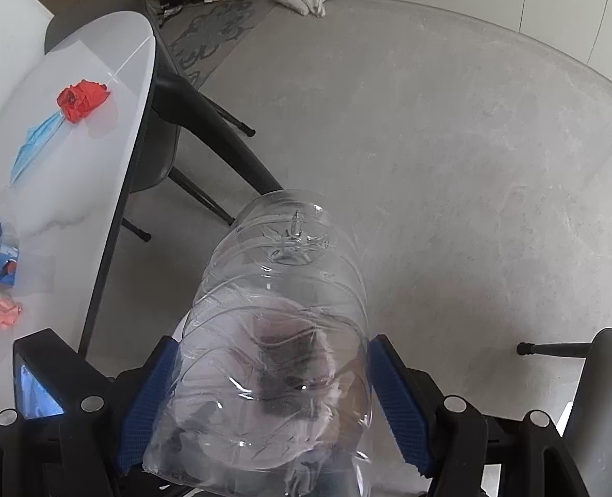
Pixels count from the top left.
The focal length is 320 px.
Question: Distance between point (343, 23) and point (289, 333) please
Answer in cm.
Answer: 170 centimetres.

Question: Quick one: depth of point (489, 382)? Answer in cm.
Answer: 73 centimetres.

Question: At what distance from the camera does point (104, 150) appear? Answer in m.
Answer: 0.27 metres.

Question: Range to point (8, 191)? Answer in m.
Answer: 0.34 metres.

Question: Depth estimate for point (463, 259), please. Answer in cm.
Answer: 86 centimetres.

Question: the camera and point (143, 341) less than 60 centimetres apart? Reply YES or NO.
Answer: NO.

